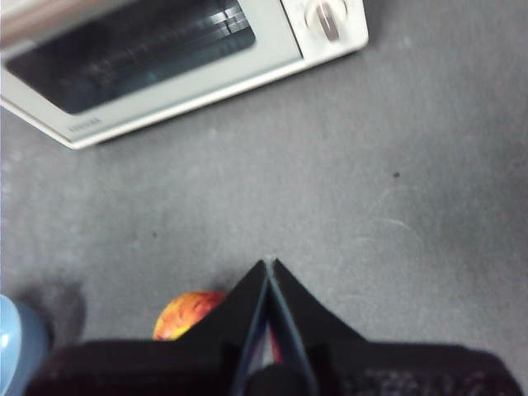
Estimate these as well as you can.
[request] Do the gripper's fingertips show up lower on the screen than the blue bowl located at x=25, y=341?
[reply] no
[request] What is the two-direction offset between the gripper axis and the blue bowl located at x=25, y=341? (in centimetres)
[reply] 21.6 left / 16.5 down
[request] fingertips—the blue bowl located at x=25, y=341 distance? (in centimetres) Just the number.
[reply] 30.8
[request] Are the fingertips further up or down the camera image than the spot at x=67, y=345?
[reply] up
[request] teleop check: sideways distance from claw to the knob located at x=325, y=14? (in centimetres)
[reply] 4.7 right
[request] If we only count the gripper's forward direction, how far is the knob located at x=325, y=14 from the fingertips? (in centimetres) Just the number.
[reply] 23.8
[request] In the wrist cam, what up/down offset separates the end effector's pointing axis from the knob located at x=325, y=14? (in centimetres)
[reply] 10.2 up
